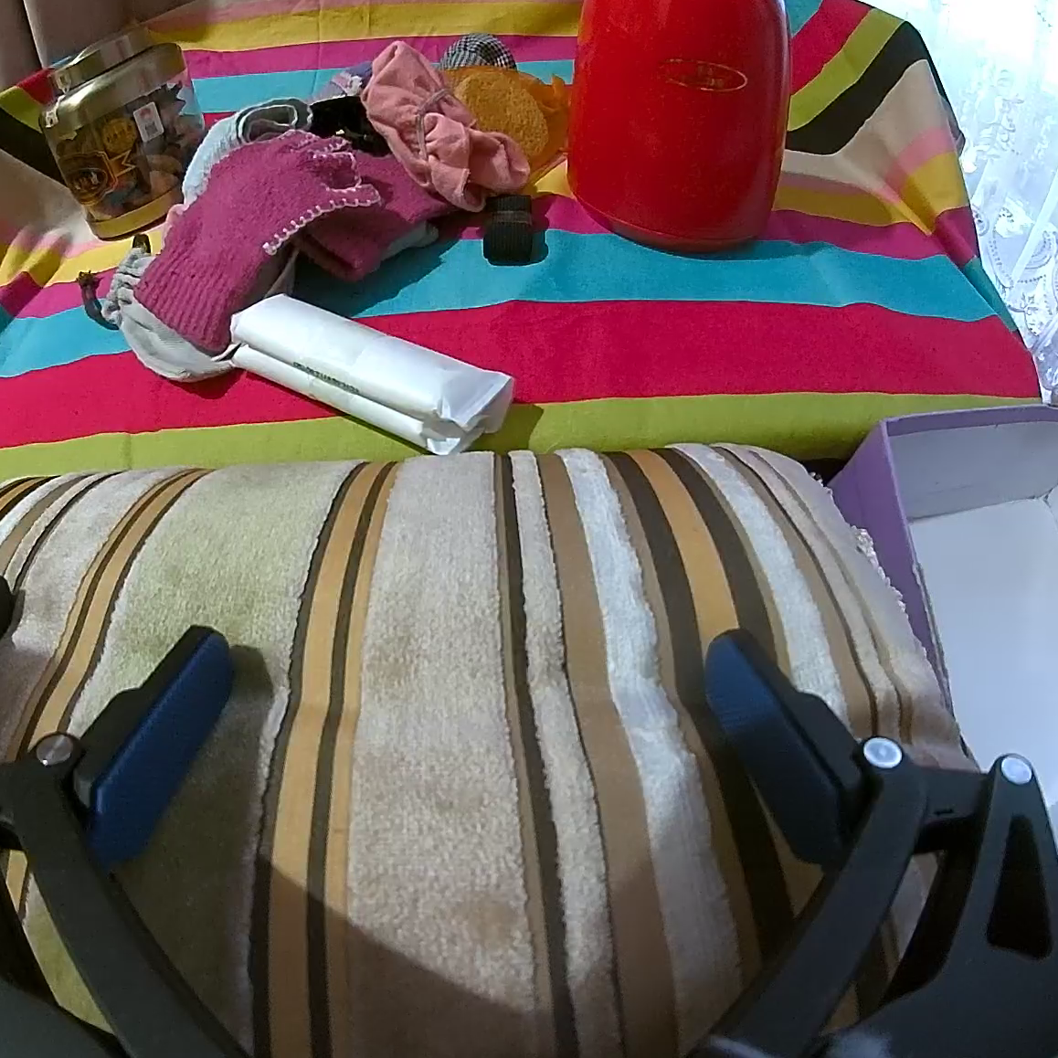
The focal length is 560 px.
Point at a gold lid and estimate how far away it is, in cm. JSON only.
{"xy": [108, 58], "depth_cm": 28.0}
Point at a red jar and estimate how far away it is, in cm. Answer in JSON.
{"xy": [679, 70], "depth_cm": 21.0}
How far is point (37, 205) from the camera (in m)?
0.377
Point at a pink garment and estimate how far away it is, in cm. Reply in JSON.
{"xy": [433, 127], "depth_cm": 27.0}
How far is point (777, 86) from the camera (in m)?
0.211
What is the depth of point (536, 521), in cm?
14.0
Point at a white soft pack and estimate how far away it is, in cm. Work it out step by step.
Pixel: (370, 373)
Edges: (351, 416), (381, 333)
Span in pixels = sqrt((381 - 351)**2 + (416 - 333)**2) = 88 px
Physical span ~ 3.7 cm
Depth = focal length * physical span / span in pixels = 560 * 3.7 / 88 = 23.5 cm
